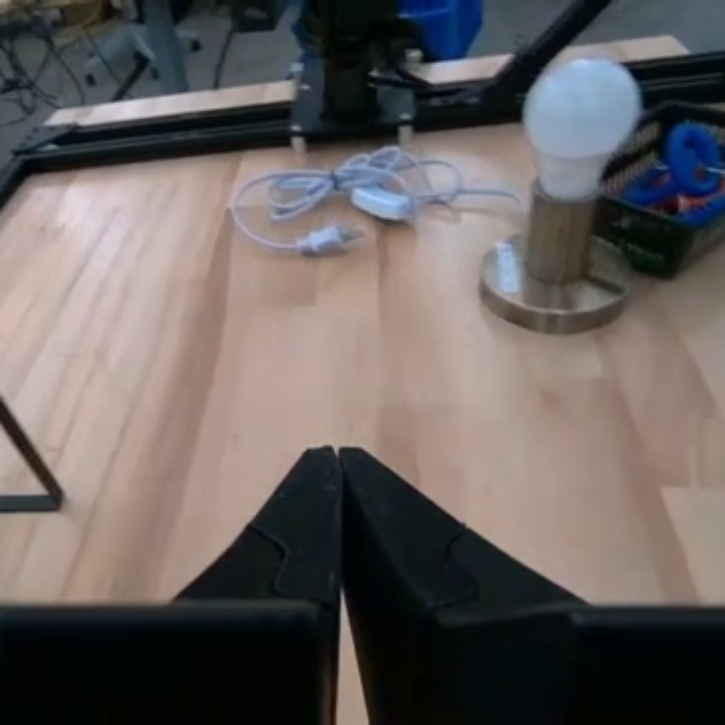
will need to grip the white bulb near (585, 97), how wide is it 58 mm
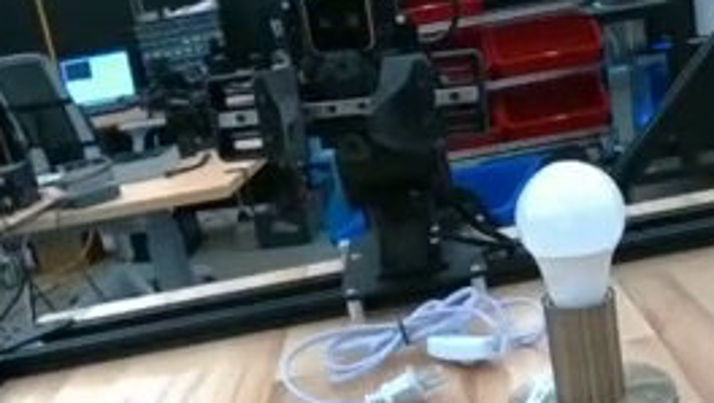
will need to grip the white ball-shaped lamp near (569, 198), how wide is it 52 mm
